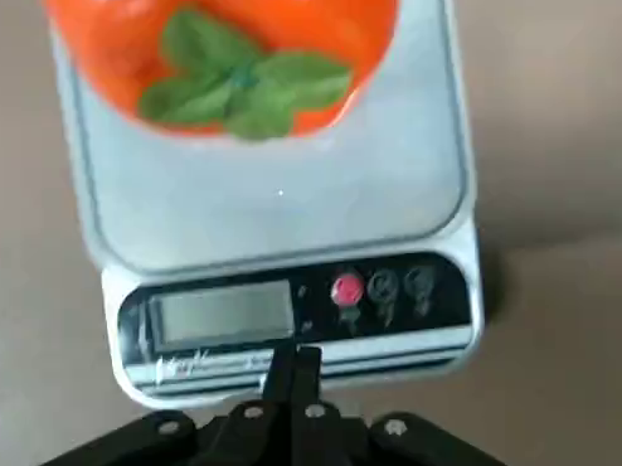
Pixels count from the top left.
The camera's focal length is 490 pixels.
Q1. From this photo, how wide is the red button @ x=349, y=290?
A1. Roughly 1.3 cm.

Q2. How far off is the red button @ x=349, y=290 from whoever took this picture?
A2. The camera is 19.7 cm from the red button @ x=349, y=290.

